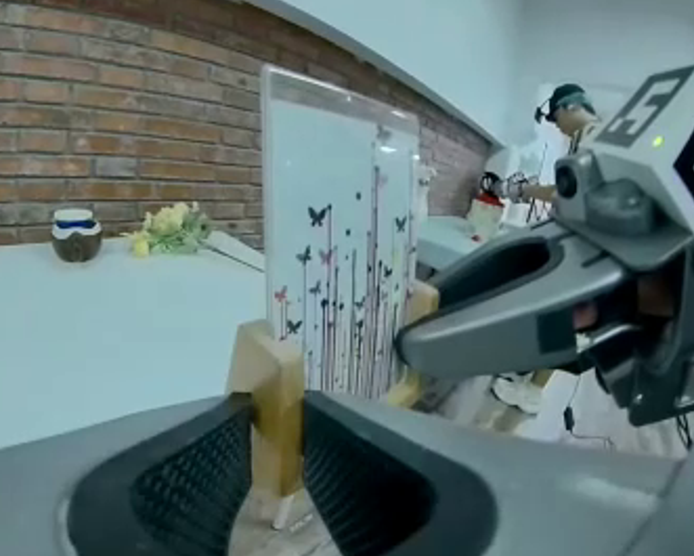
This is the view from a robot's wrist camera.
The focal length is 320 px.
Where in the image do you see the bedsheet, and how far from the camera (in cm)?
I don't see the bedsheet anywhere in the frame.
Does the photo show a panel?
Yep.
